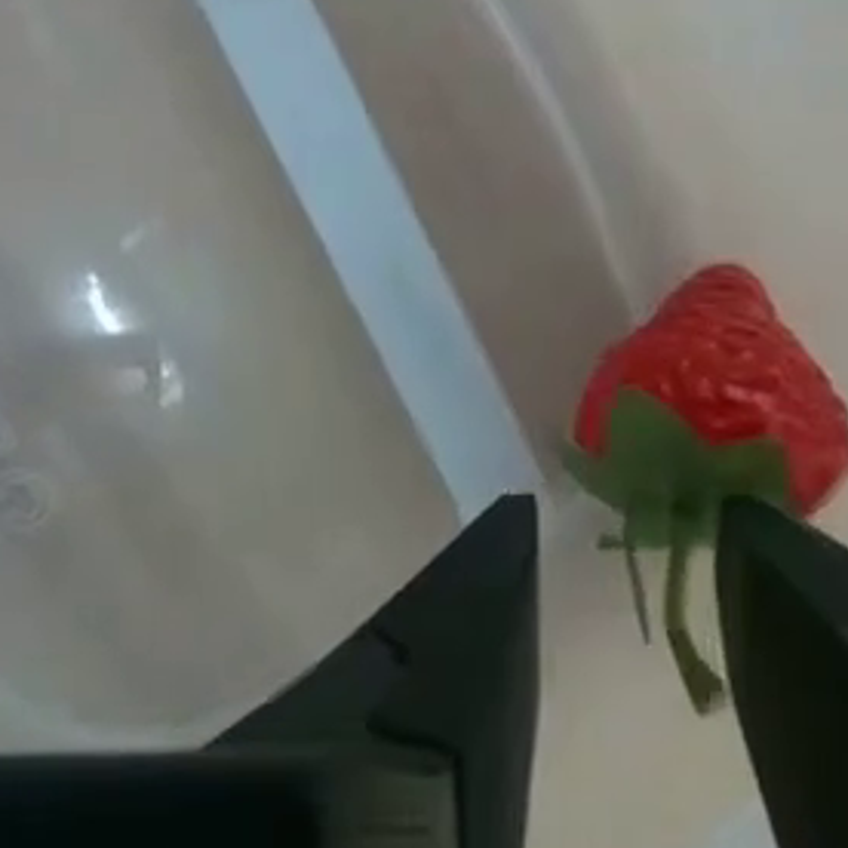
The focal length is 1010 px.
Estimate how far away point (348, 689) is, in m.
0.064
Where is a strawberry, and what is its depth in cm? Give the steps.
Position in the image: (708, 413)
Edges: (621, 547), (841, 400)
Size in pixels = √((841 - 621)² + (547 - 400)²) = 265 px
Actual size ≈ 3.3 cm
Distance from the camera = focal length · actual size / size in pixels = 1010 · 3.3 / 265 = 12.6 cm
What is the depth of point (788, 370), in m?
0.120
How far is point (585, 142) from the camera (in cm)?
14.3
